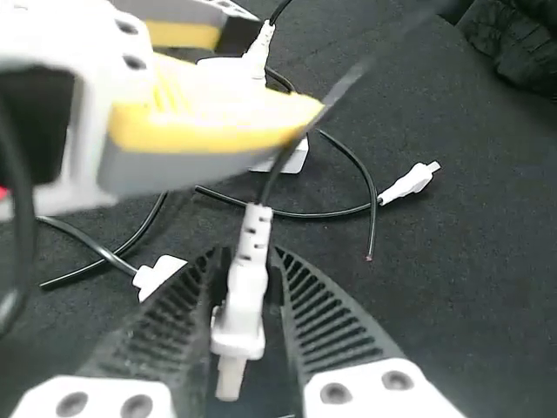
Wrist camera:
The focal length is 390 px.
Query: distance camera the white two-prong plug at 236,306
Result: ~0.114 meters
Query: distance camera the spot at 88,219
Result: ~0.236 meters
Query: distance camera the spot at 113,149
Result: ~0.077 meters
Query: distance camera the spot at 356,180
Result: ~0.288 meters
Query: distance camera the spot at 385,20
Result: ~0.408 meters
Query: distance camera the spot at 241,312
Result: ~0.114 meters
